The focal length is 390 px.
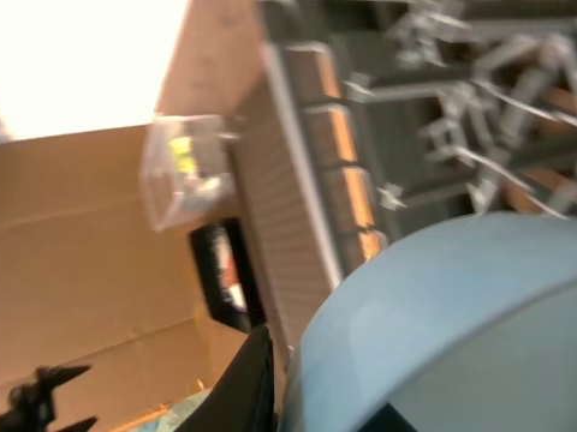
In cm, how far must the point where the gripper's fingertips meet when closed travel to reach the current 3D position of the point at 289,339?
48.2

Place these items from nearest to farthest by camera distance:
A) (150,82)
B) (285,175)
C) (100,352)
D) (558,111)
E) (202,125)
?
1. (558,111)
2. (285,175)
3. (202,125)
4. (150,82)
5. (100,352)

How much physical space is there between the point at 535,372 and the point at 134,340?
44.07 inches

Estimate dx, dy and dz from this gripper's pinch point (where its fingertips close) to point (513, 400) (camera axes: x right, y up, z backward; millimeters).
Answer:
(74, -26, -32)

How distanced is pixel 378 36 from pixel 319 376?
0.769 ft

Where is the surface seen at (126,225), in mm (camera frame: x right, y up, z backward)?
(-459, -26, -1103)

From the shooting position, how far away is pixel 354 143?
229mm

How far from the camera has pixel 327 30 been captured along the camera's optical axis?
0.768ft

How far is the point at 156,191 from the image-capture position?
812 mm

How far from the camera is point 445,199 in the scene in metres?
0.242

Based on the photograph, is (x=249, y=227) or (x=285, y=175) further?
(x=249, y=227)

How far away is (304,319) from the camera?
1.625 feet

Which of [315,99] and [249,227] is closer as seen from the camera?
[315,99]

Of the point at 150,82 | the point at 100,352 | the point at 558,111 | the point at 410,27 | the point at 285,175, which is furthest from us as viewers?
the point at 100,352

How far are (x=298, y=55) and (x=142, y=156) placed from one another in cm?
101.0

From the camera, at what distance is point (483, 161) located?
212 mm

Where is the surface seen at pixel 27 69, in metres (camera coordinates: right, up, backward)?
(-0.481, 0.271, -0.707)

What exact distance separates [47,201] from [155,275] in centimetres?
34.7

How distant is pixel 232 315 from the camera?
2.455ft

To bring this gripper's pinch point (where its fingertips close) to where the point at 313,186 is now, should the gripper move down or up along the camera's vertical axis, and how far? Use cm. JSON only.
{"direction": "up", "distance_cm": 5.1}

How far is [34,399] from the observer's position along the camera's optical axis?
57.4cm

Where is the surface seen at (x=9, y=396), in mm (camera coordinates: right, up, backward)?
(-442, -286, -609)

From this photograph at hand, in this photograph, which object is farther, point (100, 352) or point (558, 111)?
point (100, 352)

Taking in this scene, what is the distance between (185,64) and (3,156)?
64.1 cm

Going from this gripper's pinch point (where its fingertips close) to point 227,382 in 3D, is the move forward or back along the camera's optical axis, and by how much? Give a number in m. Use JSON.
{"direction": "back", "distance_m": 0.029}

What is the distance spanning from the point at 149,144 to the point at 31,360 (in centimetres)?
70.9

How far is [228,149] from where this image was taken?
57.4 centimetres
